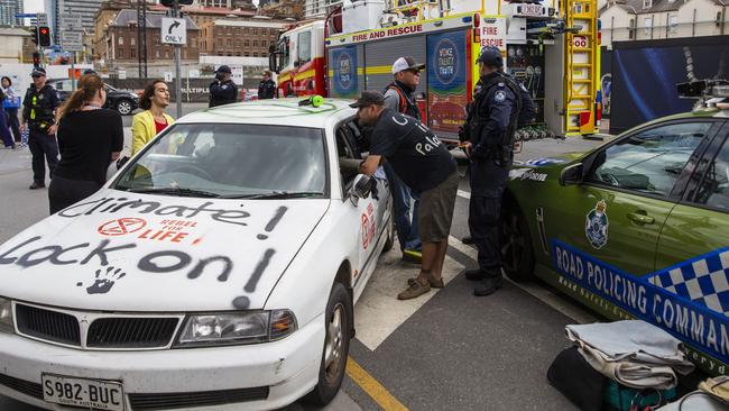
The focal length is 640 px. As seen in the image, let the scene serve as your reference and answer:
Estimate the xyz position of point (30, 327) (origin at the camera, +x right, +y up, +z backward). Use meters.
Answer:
(-1.50, -0.55, -2.86)

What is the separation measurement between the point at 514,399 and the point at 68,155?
3576 millimetres

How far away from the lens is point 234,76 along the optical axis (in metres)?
41.7

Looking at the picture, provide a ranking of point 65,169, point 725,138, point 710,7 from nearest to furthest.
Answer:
point 725,138
point 65,169
point 710,7

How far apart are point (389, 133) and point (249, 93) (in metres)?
27.6

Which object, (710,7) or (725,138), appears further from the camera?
(710,7)

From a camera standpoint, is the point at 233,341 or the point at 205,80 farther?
the point at 205,80

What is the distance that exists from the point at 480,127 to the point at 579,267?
54.8 inches

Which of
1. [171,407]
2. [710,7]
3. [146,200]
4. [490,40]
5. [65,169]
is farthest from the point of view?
[710,7]

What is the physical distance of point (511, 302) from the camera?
4.88 meters

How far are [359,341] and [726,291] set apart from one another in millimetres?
2181

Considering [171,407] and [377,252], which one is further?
[377,252]

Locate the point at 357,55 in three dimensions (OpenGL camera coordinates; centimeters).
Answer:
(-15, 299, -1269)

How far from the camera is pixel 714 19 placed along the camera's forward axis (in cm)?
6109

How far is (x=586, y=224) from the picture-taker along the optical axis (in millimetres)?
4094

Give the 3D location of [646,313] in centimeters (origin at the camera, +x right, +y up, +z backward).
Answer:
(155, -60, -350)

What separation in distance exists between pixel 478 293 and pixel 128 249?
2.81m

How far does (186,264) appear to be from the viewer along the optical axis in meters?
3.02

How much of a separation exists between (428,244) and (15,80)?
2901cm

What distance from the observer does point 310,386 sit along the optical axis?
2.96m

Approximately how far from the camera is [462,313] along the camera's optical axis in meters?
4.67

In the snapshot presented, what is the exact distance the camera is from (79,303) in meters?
2.76

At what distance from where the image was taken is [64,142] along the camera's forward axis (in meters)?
4.70
